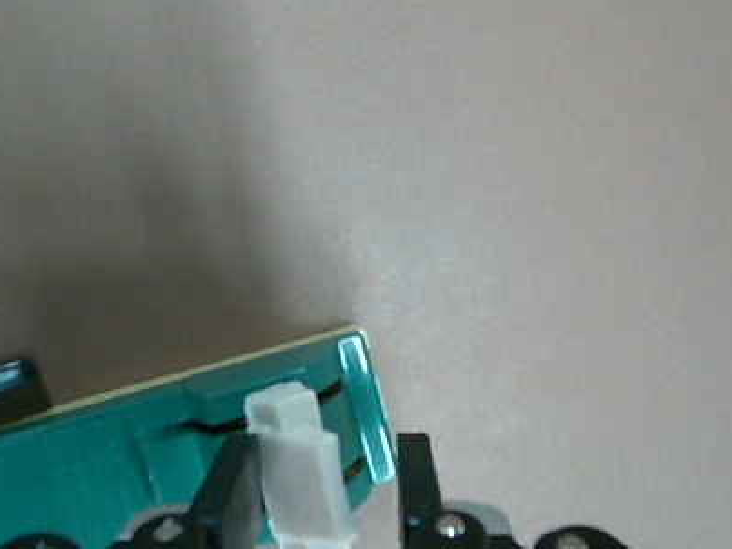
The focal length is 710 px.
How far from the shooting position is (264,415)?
0.546 ft

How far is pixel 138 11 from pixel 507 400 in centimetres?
17.3

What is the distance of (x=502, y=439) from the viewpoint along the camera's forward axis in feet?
0.777

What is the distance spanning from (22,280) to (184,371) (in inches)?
2.21

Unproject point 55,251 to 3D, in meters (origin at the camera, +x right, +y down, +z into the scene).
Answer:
(-0.095, -0.007, 0.215)

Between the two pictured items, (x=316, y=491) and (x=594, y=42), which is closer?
(x=316, y=491)

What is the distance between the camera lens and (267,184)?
0.223m

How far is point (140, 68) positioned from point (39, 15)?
1.35 inches

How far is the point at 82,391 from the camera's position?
21.8 centimetres

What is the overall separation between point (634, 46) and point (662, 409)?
0.126 m

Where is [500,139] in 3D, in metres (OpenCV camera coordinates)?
(0.045, -0.045, 0.232)

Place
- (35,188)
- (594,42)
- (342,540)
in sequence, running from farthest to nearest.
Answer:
(594,42), (35,188), (342,540)

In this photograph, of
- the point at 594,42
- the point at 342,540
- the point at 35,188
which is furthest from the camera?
the point at 594,42

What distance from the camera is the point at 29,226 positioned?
214 millimetres

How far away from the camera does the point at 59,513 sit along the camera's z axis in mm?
190

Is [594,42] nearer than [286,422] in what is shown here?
No

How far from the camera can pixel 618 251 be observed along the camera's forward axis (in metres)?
0.239

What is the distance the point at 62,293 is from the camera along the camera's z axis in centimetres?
21.6

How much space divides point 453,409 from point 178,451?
0.294 ft

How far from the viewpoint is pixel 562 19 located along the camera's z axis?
0.233m

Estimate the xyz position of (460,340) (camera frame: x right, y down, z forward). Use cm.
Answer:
(3.1, 2.2, 23.3)

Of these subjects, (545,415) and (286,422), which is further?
(545,415)

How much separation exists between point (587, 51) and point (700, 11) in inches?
1.78
